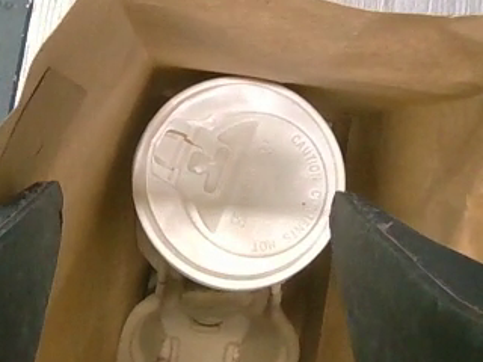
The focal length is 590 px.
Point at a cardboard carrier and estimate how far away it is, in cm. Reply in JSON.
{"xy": [459, 113], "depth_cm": 18.0}
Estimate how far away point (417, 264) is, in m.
0.094
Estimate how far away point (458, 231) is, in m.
0.171
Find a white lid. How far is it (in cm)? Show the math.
Position in the image: (237, 177)
Endpoints: (133, 184), (343, 184)
Size in pixels = 343 - 133 = 210 px
Actual size ~ 8.3 cm
Distance = focal length * actual size / size in pixels = 590 * 8.3 / 210 = 23.3 cm
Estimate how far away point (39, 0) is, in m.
0.364
